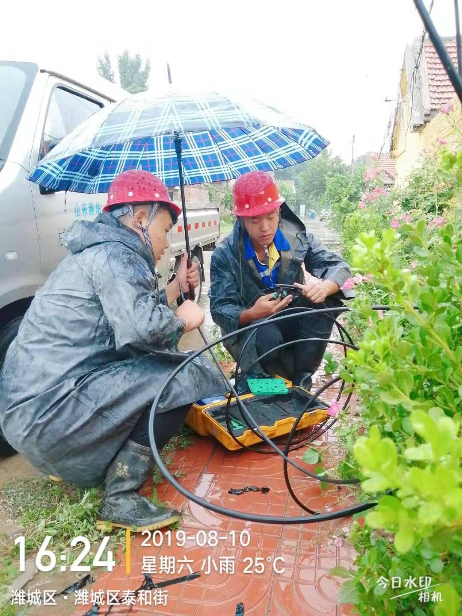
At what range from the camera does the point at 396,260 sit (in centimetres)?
93

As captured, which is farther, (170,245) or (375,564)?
(170,245)

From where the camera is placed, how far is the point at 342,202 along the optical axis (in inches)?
585

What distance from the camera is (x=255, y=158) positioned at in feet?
9.79

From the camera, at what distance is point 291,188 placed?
45.5 metres

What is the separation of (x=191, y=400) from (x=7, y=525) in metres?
1.01

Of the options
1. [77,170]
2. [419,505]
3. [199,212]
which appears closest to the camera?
[419,505]

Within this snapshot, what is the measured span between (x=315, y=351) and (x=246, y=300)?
58cm

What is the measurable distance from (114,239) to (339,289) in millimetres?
1448

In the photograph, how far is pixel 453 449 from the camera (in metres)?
0.55

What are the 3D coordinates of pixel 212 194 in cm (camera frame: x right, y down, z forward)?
(-97, -608, 2508)

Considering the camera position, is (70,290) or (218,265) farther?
(218,265)

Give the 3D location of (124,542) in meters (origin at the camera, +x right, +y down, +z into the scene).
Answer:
(-0.46, 1.01, 2.02)

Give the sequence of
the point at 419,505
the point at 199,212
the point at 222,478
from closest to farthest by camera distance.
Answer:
the point at 419,505 → the point at 222,478 → the point at 199,212

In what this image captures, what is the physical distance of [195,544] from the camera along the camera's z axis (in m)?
1.99

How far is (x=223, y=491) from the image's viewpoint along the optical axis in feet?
7.73

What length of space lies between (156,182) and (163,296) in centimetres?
62

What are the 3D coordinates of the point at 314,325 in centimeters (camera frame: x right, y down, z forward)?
(55, 11, 308)

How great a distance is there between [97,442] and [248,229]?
1.61 metres

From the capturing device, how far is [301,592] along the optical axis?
1733mm

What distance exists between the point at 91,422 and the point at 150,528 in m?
0.52

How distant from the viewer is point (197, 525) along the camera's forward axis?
2113mm

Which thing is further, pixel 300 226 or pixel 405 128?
pixel 405 128
